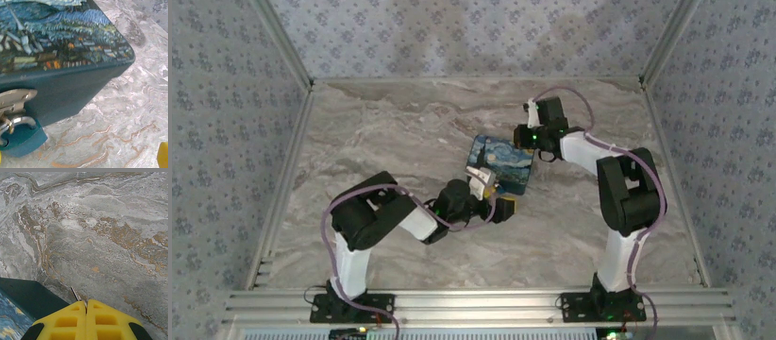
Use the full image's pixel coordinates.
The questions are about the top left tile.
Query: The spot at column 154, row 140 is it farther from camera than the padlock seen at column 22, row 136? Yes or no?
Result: Yes
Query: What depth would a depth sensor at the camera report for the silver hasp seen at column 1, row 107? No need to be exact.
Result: 0.06 metres
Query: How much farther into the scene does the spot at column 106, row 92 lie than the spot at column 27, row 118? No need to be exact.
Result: 0.11 metres
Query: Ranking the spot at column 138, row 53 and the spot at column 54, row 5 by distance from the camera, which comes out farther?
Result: The spot at column 138, row 53
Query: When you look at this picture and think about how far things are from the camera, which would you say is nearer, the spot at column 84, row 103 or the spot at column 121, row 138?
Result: The spot at column 84, row 103
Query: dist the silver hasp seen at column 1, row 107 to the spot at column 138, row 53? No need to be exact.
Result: 0.28 metres
